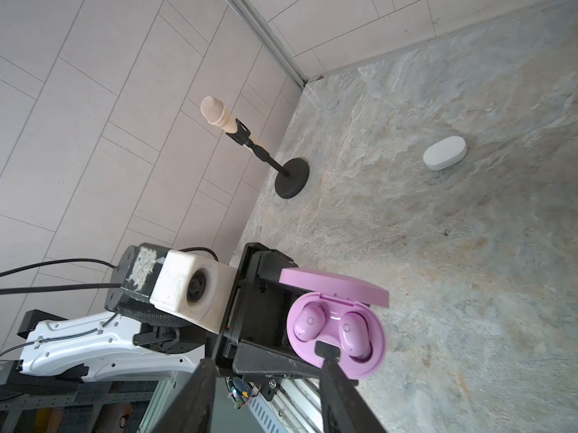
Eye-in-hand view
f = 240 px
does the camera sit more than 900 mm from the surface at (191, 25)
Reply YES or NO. NO
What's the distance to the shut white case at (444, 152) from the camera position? 440 mm
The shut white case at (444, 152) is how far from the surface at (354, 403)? 465 mm
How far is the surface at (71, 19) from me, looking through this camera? 493 mm
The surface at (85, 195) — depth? 552 mm
